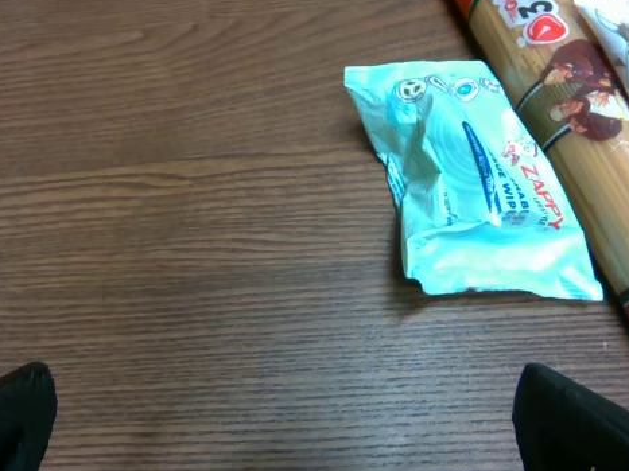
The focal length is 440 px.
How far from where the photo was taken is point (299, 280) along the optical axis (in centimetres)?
20.4

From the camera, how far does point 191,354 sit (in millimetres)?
187

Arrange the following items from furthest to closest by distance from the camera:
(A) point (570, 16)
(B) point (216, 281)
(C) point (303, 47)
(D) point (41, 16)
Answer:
(D) point (41, 16), (C) point (303, 47), (A) point (570, 16), (B) point (216, 281)

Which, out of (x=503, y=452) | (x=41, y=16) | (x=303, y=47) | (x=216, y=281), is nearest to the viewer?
(x=503, y=452)

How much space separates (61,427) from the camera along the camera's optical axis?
17.3 centimetres

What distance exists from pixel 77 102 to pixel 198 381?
197mm

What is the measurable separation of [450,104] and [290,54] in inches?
4.87

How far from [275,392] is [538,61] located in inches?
7.91

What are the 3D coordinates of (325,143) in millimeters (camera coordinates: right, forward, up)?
(5, 243, 51)

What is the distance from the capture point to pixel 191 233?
0.217m

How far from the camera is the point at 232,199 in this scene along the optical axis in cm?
22.7

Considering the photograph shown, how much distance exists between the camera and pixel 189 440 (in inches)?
6.73

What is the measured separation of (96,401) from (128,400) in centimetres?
1.4

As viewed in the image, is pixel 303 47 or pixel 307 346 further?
pixel 303 47

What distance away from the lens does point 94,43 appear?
0.965 feet

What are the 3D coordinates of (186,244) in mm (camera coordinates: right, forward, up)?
(-64, 214, -4)

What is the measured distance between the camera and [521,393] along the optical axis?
8.7 centimetres

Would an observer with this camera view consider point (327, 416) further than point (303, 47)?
No

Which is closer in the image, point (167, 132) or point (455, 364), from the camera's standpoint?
point (455, 364)

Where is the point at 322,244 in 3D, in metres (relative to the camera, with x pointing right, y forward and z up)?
(0.003, 0.213, -0.004)

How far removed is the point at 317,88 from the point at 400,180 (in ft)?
0.273

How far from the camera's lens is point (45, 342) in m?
0.190

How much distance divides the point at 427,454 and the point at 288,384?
0.192ft
